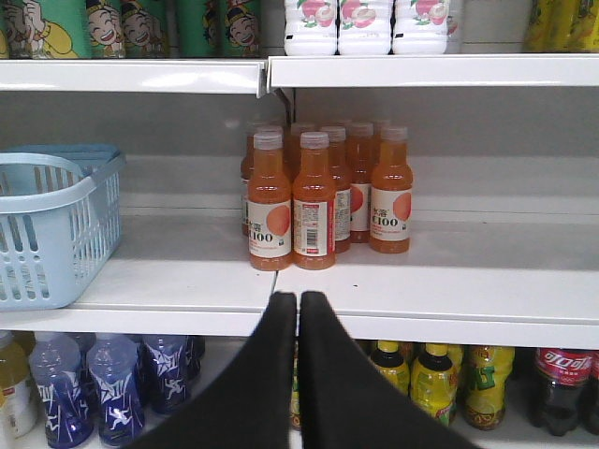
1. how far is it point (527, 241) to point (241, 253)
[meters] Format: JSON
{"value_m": 0.474}
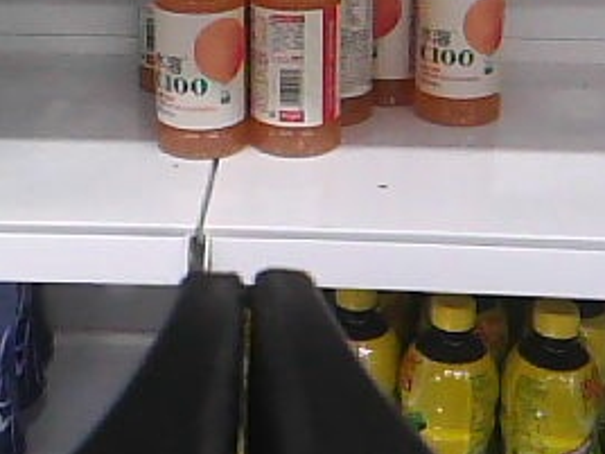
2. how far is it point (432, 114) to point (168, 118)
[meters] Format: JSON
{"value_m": 0.200}
